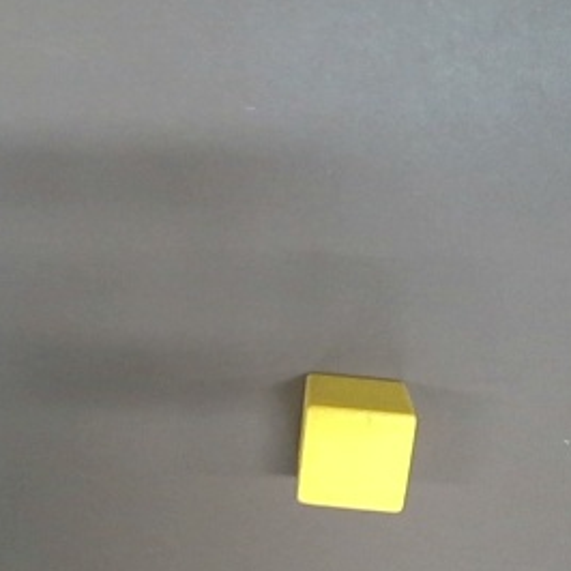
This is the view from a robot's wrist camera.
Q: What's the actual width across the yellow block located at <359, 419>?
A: Roughly 5.0 centimeters
